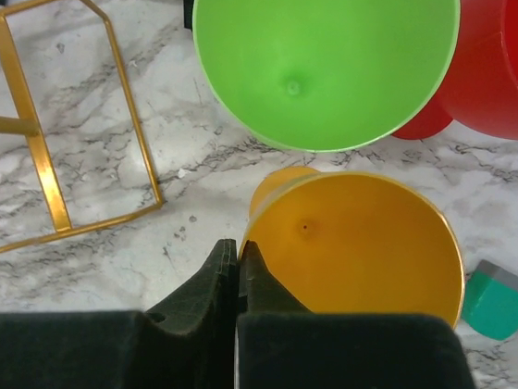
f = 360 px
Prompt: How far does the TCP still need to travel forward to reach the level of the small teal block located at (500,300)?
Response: Looks like 0.038 metres.

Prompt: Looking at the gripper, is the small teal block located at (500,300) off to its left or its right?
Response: Easy: right.

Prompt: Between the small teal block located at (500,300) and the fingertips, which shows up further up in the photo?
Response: The fingertips are further up in the photo.

